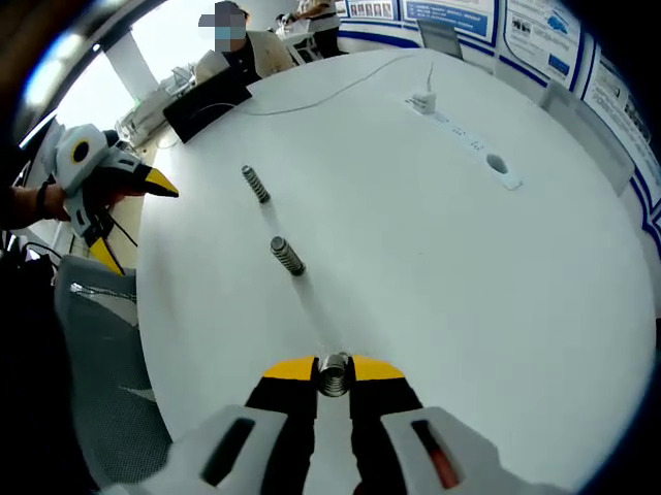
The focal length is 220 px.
Operator: For this image, determine the depth of pixel 449,184.
Robot: Around 0.237 m.
Operator: Estimate depth: pixel 200,363.
Robot: That's 0.186 m.
Operator: Give me the range from the camera to pixel 266,154.
Robot: It's roughly 0.307 m from the lens.
Operator: Pixel 211,345 is how far from pixel 200,363?
Robot: The distance is about 0.027 m.
Operator: What's the camera's distance to pixel 394,158?
Robot: Maybe 0.265 m.
